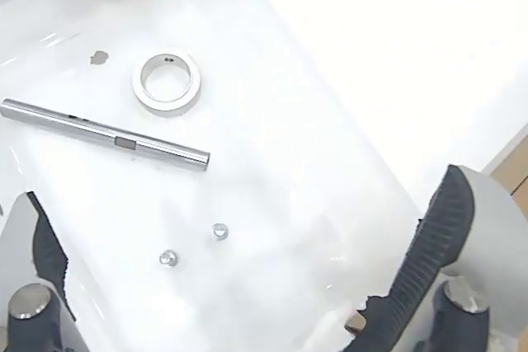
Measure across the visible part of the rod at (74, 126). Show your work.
Actual size ≈ 15.4 cm
Edges: (0, 106), (208, 163)
Size in the image = √((208 - 0)² + (163 - 106)²) = 216 px
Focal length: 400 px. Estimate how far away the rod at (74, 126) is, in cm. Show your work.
Depth = focal length · actual size / size in the image = 400 · 15.4 / 216 = 28.5 cm
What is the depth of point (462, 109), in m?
0.319
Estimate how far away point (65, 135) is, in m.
0.289
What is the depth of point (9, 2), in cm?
26.0
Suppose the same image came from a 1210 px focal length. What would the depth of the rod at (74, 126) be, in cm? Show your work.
Depth = focal length · actual size / size in the image = 1210 · 15.4 / 216 = 86.3 cm
